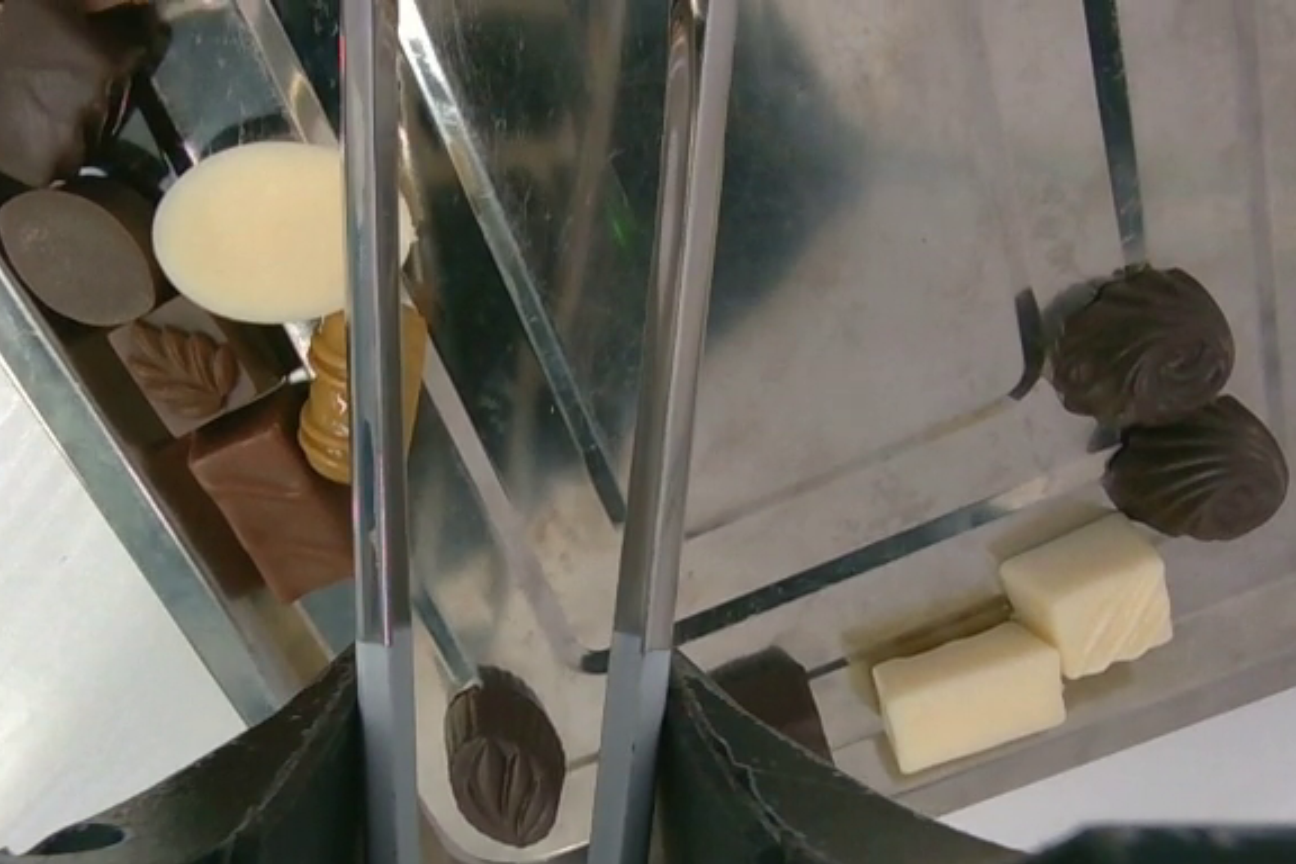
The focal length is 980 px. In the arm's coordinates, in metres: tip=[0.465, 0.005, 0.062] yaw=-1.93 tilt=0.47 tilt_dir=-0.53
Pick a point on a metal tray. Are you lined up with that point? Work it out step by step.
Metal tray: at (993, 147)
Where the gripper would land: (491, 523)
Error right in the picture ≈ 0.090 m
Error up in the picture ≈ 0.071 m
Picture right, in the arm's axes = (cos(yaw), sin(yaw)) = (cos(-1.93), sin(-1.93)) = (-0.352, -0.936)
Picture up, in the arm's axes = (-sin(yaw), cos(yaw)) = (0.936, -0.352)
Move = error right × picture right + error up × picture up = 0.090 × (-0.352, -0.936) + 0.071 × (0.936, -0.352) = (0.035, -0.109) m
Target = tip + move = (0.465, 0.005) + (0.035, -0.109) = (0.500, -0.104) m
Length of the move = √(0.035² + (-0.109)²) = 0.114 m
Lined up (within 0.02 m)? 0.114 ≥ 0.02, so no
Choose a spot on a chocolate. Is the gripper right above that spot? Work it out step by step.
Chocolate: at (1198, 471)
Where the gripper would land: (491, 523)
Error right in the picture ≈ 0.135 m
Error up in the picture ≈ 0.014 m
Picture right, in the arm's axes = (cos(yaw), sin(yaw)) = (cos(-1.93), sin(-1.93)) = (-0.352, -0.936)
Picture up, in the arm's axes = (-sin(yaw), cos(yaw)) = (0.936, -0.352)
Move = error right × picture right + error up × picture up = 0.135 × (-0.352, -0.936) + 0.014 × (0.936, -0.352) = (-0.034, -0.131) m
Target = tip + move = (0.465, 0.005) + (-0.034, -0.131) = (0.431, -0.126) m
Length of the move = √((-0.034)² + (-0.131)²) = 0.135 m
Lined up (within 0.02 m)? 0.135 ≥ 0.02, so no
